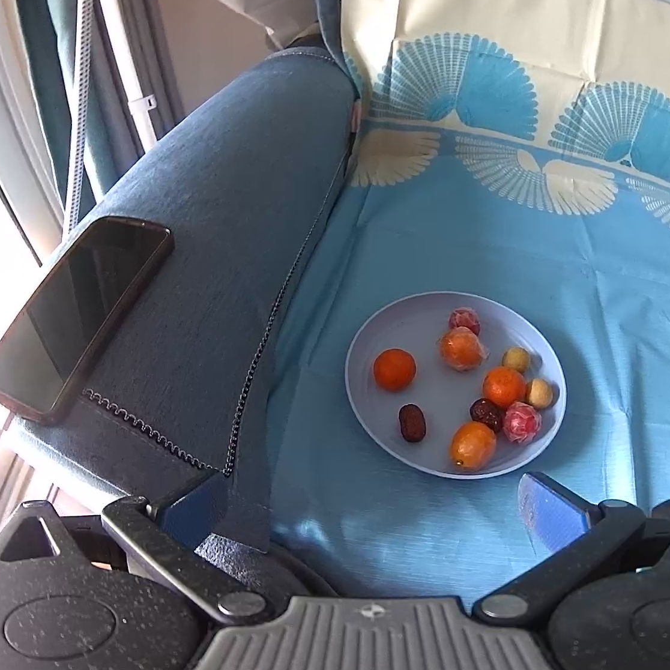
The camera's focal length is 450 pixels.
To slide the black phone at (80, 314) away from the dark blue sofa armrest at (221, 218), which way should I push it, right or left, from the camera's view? left
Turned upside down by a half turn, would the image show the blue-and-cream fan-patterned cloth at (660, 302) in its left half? yes
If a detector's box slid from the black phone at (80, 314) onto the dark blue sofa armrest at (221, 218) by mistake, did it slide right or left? right
